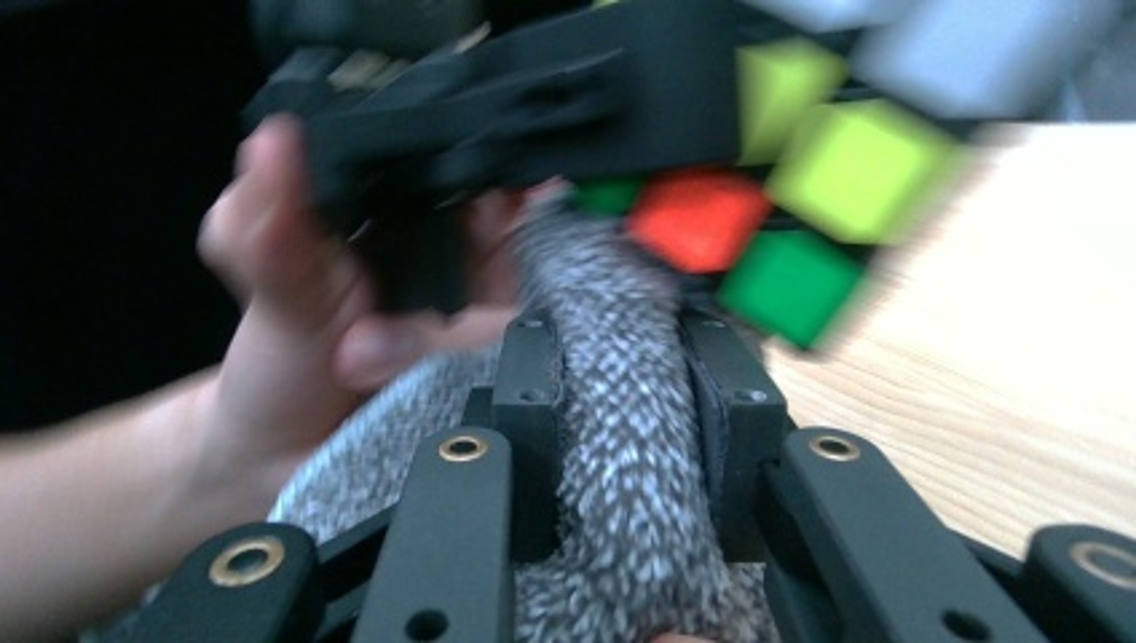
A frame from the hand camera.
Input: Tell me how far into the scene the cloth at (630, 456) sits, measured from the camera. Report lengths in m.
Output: 0.074 m.
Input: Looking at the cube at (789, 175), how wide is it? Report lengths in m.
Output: 0.017 m.
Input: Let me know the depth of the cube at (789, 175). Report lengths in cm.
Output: 7.8 cm.
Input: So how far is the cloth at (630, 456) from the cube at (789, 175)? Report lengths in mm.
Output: 43 mm.
